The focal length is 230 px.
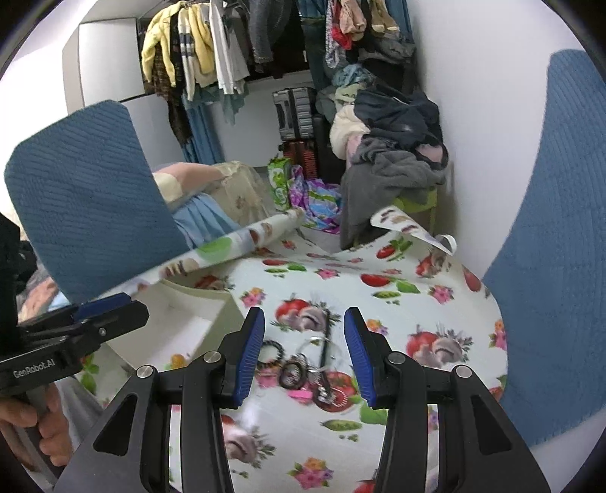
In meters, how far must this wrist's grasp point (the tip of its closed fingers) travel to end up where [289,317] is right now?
0.30

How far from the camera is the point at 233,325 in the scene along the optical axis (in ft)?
1.10

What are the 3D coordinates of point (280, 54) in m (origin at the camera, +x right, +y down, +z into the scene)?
(-0.164, -1.627, 1.392)

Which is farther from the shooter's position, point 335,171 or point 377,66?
point 335,171

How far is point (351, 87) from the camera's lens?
115.0 centimetres

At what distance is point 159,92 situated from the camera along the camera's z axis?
3.569 ft

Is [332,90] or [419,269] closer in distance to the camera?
[419,269]

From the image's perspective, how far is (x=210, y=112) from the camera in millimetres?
2086

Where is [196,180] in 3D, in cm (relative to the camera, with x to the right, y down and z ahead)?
(-31.2, -21.6, 62.3)

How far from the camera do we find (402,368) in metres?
0.07

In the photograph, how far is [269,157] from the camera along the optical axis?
7.653ft

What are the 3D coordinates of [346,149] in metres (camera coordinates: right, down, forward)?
(0.245, -0.555, 1.152)

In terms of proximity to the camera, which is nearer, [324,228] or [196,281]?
[196,281]

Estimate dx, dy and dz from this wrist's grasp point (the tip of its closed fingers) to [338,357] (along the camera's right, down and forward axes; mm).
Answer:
(59, 128, 210)

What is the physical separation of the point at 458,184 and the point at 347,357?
0.78 meters

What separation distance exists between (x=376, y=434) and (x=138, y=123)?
105.15 inches

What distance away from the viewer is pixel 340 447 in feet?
0.74

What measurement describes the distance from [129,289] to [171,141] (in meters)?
2.41

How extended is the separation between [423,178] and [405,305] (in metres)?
0.41

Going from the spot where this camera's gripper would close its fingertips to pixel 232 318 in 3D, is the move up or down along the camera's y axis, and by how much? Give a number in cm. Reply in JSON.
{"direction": "down", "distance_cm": 6.3}

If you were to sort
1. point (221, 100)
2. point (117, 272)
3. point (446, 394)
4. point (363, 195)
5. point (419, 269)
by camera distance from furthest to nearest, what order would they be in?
point (221, 100)
point (363, 195)
point (419, 269)
point (117, 272)
point (446, 394)

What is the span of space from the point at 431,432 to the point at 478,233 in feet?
1.95

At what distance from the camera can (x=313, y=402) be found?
28.5 cm

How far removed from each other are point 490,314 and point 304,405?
327 millimetres

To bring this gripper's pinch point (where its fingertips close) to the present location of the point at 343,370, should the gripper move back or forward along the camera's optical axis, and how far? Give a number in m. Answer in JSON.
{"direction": "forward", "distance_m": 0.193}

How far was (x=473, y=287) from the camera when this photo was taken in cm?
34.0

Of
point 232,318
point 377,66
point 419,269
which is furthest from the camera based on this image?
point 377,66
